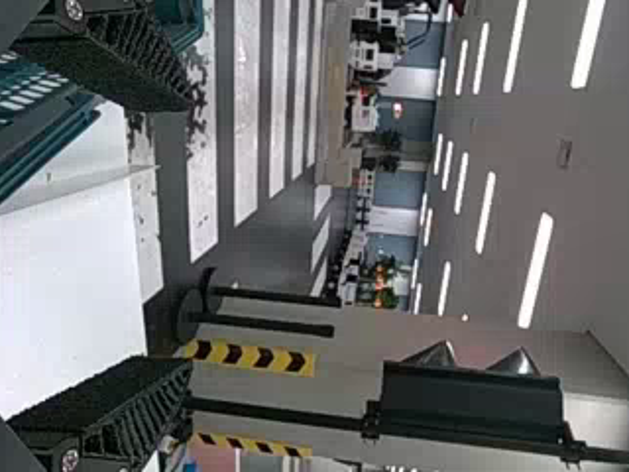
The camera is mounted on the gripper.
point <600, 54> or point <343, 441> nearer to camera
Answer in a sentence. -> In the comparison between point <600, 54> and point <343, 441>, the closer to the camera is point <343, 441>.
Depth reading at point <396, 22>? Report lengths in feet. A rough figure will do. Answer in a sentence. -> The camera is separated from point <396, 22> by 29 feet.
From where this photo was taken, how far away is point <166, 134>? Report lengths in feet. A rough figure will do. Answer in a sentence. -> In this image, the depth of point <166, 134> is roughly 7 feet.
How far does point <582, 364> lie from the point of view of this shot? Report lengths in feet. A rough figure will do. Answer in a sentence. -> Along the camera's viewing axis, point <582, 364> is 8 feet out.
What is the depth value of point <85, 295>? Report lengths in feet. A rough figure will do. Answer in a sentence. -> The distance between the lens and point <85, 295> is 2 feet.
Distance of point <34, 394> from camera < 2 feet? Reply YES or NO. -> YES.
